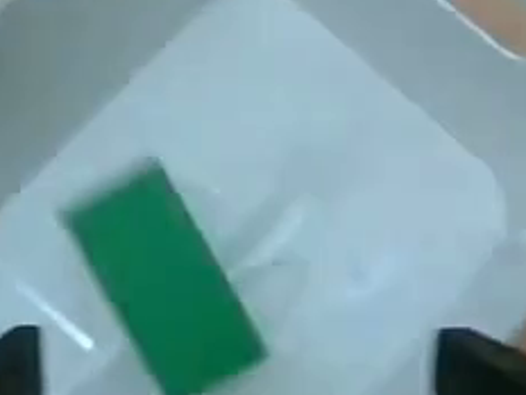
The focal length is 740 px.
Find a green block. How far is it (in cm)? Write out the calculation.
Location: (193, 332)
Endpoints: (115, 313), (213, 257)
Apparent span = sqrt((213 - 115)**2 + (313 - 257)**2) = 113 px
Real span ~ 3.2 cm
Depth = focal length * real span / apparent span = 740 * 3.2 / 113 = 21.0 cm
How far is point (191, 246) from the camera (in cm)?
21.0
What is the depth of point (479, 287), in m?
0.220
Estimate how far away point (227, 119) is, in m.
0.233
